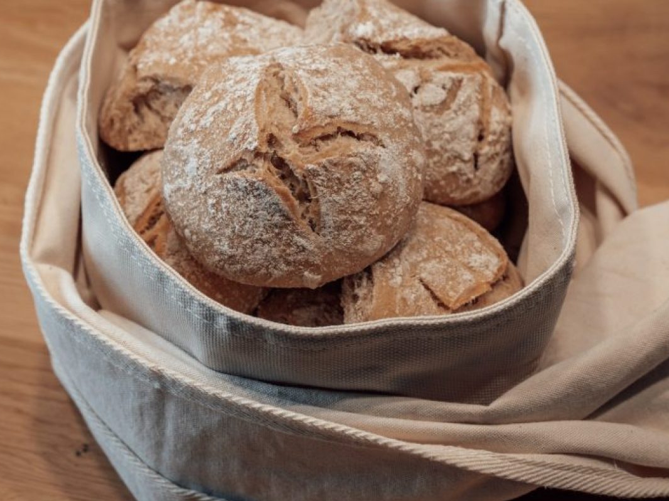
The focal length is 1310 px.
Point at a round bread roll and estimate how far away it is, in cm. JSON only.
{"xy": [294, 167], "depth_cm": 48.2}
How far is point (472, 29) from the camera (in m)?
0.59
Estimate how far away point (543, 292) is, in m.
0.48
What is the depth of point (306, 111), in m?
0.49
